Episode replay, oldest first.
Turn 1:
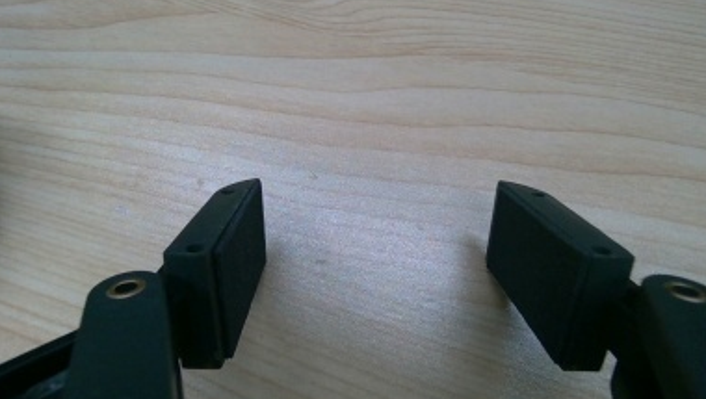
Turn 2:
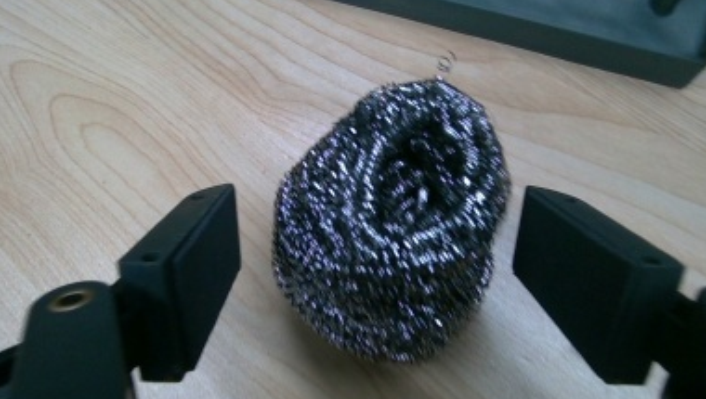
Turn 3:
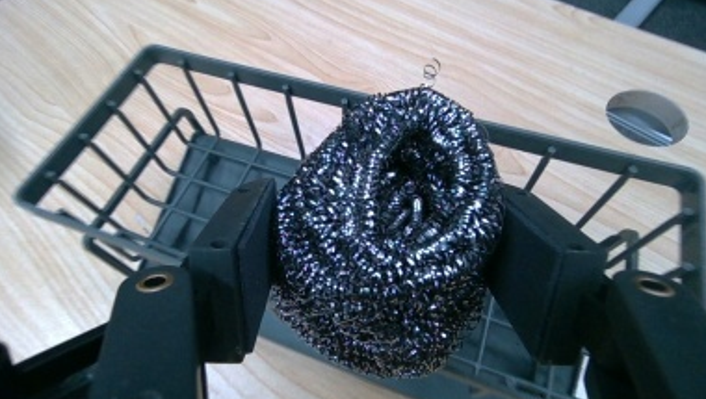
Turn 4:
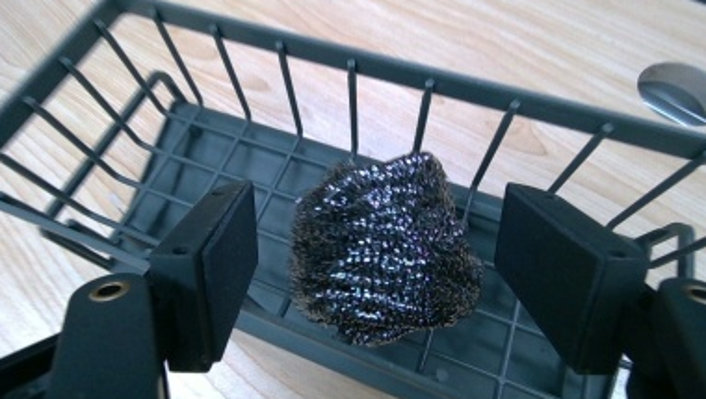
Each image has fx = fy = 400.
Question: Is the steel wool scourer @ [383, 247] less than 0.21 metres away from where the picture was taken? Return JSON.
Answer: {"result": true}

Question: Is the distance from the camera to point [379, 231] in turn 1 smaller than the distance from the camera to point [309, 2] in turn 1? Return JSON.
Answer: {"result": true}

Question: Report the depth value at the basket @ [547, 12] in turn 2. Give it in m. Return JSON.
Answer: {"result_m": 0.152}

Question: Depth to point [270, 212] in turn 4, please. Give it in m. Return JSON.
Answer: {"result_m": 0.185}

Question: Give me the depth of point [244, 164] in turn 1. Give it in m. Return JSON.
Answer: {"result_m": 0.119}

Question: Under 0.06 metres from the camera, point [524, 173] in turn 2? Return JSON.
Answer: {"result": false}

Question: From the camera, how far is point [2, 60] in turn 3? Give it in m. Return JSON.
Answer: {"result_m": 0.347}

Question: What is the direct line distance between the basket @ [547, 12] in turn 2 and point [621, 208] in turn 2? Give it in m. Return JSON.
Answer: {"result_m": 0.077}

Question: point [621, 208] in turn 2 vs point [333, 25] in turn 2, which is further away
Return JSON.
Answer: {"result": "point [333, 25] in turn 2"}

